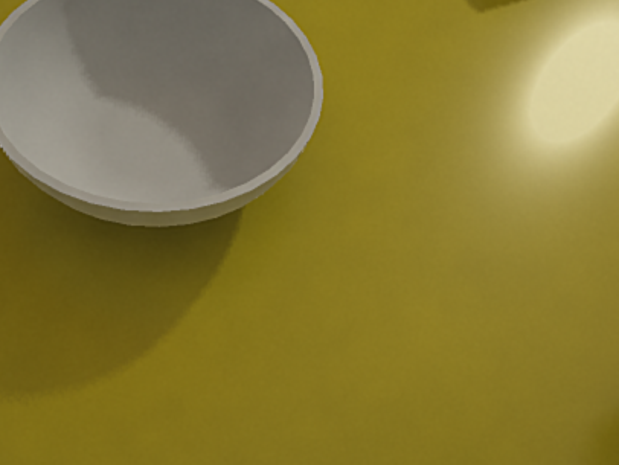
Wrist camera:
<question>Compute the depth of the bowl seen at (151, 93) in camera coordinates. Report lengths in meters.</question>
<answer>I'd estimate 0.261m.</answer>
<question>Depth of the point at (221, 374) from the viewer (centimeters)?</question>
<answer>That's 20.9cm.</answer>
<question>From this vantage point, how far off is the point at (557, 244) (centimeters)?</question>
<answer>It's about 25.6cm away.</answer>
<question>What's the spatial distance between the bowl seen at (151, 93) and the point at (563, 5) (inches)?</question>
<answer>approx 8.0in</answer>
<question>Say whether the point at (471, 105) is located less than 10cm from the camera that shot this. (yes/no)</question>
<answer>no</answer>
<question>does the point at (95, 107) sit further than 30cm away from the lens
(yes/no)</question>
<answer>no</answer>
